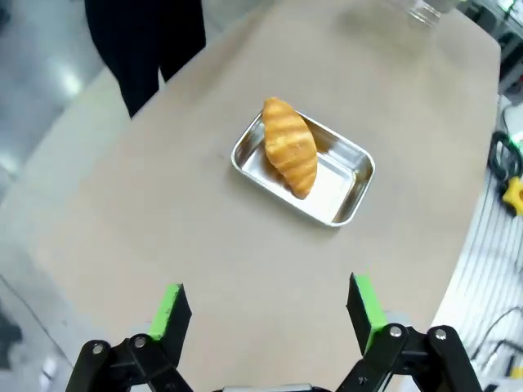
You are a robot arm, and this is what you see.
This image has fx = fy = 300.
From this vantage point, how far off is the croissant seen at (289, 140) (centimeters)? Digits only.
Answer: 38.5
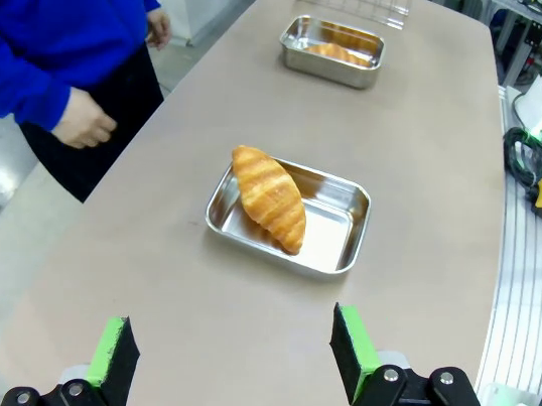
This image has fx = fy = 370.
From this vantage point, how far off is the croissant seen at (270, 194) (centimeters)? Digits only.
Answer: 42.3
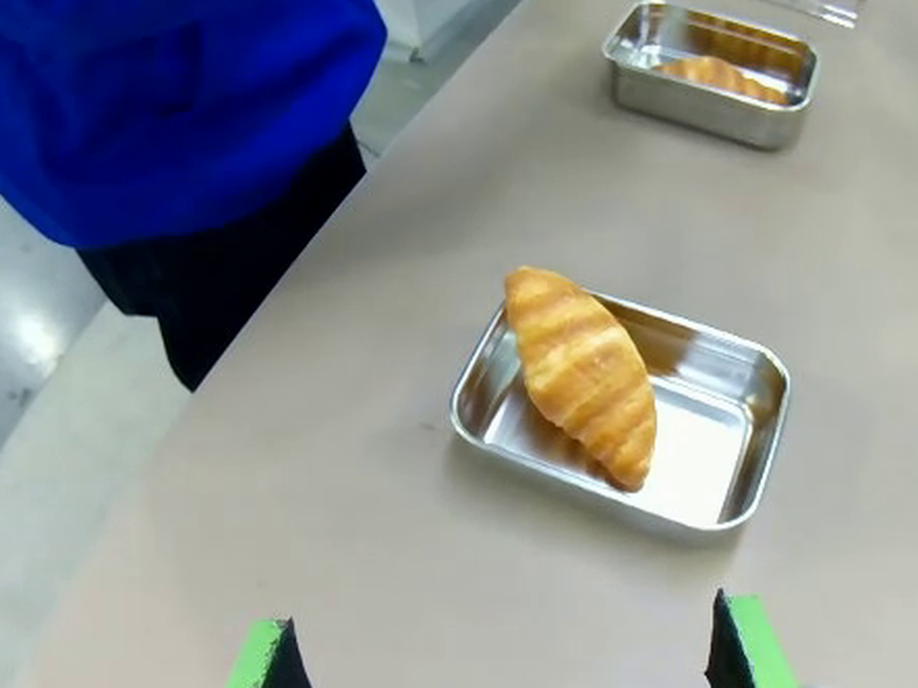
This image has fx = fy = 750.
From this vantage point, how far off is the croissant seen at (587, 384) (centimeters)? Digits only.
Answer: 42.3
